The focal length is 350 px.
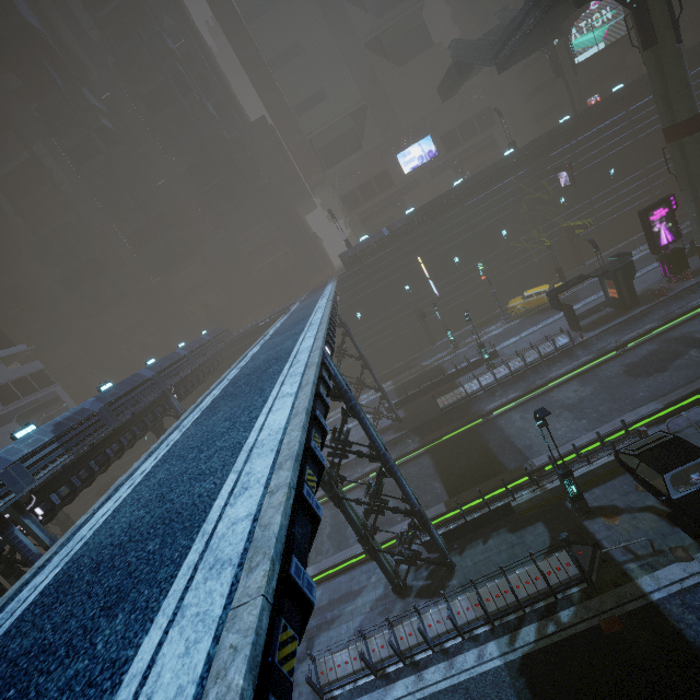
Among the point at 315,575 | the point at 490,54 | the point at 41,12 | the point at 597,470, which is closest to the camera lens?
the point at 597,470

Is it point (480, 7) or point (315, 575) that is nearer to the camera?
point (315, 575)

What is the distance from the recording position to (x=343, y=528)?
22750 millimetres

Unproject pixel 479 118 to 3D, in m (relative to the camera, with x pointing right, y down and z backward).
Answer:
(17.82, -31.81, -48.12)

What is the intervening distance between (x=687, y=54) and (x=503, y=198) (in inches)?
848

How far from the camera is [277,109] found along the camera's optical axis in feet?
163

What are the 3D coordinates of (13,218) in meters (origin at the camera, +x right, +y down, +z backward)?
(-48.14, -18.86, -50.09)

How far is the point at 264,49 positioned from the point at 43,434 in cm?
5166

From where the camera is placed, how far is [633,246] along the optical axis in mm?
35469

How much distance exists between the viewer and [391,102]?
4728cm

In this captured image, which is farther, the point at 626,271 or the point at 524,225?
the point at 524,225

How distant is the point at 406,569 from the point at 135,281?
2144 inches

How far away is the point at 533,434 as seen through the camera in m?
21.4

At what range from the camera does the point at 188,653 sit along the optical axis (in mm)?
2336

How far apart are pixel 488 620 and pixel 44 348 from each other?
67.8 meters

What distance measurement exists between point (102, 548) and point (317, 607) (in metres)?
16.0

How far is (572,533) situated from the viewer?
1398cm

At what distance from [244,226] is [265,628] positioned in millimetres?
54175

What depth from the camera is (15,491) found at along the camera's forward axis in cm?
1473

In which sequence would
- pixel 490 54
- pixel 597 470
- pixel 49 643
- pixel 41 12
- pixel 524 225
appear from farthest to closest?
pixel 41 12
pixel 524 225
pixel 490 54
pixel 597 470
pixel 49 643

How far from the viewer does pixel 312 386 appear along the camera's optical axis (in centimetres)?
629

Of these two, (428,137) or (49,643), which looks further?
(428,137)

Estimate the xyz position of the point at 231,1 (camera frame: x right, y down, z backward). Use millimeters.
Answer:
(-15756, -46251, -46469)
